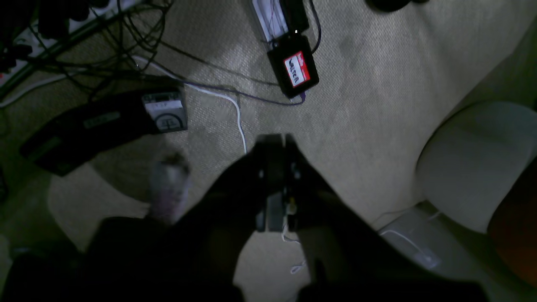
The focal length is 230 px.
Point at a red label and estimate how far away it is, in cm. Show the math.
Pixel: (293, 66)
Opposite edges: (292, 55), (302, 82)
Apparent size = sqrt((302 - 292)**2 + (82 - 55)**2) = 29 px
Actual size ~ 7.3 cm
Distance from the camera = focal length * actual size / apparent size = 230 * 7.3 / 29 = 57.9 cm
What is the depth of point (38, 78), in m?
0.49
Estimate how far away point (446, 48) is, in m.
0.81
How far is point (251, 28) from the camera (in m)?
0.58
